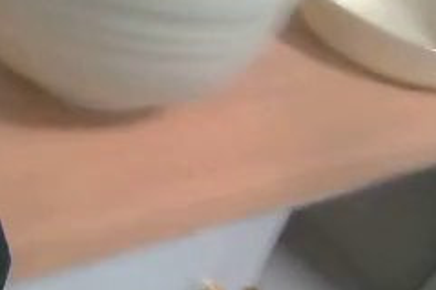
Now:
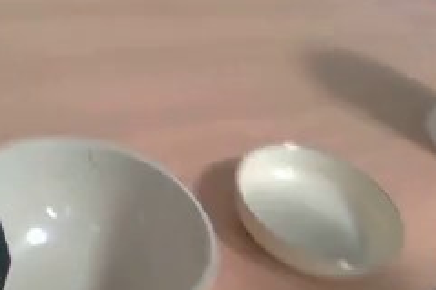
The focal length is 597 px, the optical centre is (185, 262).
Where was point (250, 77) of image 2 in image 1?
out of view
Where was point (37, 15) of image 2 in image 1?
out of view
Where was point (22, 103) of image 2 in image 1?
out of view
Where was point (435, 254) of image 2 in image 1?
out of view
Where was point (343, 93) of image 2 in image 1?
out of view
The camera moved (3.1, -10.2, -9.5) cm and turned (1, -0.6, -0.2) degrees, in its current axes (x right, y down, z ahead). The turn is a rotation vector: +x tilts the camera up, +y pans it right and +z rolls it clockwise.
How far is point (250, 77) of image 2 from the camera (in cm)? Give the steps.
Match in image 1: out of view, so can't triangulate
Depth ≈ 63.1 cm
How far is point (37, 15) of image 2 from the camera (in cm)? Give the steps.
Match in image 1: out of view, so can't triangulate
Depth ≈ 60.7 cm
